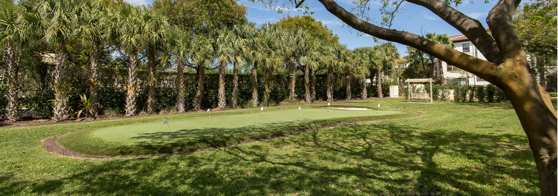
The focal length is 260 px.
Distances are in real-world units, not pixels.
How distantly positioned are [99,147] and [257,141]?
335cm

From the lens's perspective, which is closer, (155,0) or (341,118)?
(341,118)

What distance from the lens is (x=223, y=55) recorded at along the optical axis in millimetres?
14422

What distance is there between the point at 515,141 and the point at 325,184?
5.02 m

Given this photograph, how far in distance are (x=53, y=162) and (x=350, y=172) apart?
16.6ft

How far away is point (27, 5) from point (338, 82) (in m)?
21.3

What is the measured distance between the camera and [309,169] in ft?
13.6

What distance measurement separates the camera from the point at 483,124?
8258 mm

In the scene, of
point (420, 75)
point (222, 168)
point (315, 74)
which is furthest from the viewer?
point (420, 75)

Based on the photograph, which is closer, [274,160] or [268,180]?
[268,180]

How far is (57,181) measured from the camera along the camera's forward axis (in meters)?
3.66

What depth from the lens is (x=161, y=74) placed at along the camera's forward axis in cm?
1447

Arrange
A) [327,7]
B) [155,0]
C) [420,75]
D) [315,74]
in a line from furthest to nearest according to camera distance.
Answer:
[420,75] > [315,74] > [155,0] > [327,7]

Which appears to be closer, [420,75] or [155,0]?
[155,0]

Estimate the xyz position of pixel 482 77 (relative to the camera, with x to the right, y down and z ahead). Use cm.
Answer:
(202, -21, 261)

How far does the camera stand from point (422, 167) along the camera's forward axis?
164 inches

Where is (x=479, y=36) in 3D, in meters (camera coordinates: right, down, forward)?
(2.03, -0.62, 2.66)

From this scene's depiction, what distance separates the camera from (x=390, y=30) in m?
2.93

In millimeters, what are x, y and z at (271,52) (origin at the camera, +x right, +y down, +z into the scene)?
(-454, -2792, 16266)

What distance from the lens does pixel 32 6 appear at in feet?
32.7

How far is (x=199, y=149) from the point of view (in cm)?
551

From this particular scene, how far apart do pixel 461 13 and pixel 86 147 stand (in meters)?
6.85

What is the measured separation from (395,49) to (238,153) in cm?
3089
